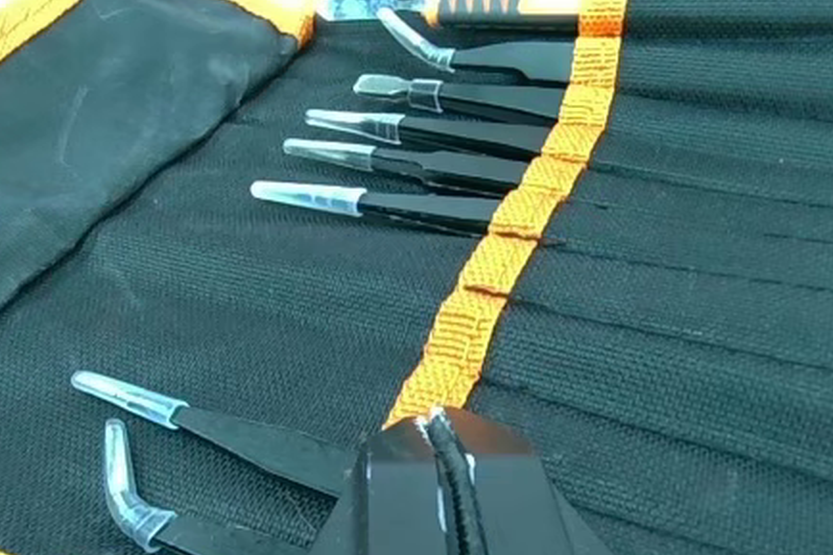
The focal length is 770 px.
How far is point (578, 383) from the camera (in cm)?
11.5
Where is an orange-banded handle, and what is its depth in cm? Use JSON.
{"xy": [455, 2], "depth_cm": 18.5}
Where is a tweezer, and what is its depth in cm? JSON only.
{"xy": [505, 141], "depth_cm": 16.2}
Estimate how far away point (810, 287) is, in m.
0.119
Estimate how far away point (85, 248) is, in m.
0.158
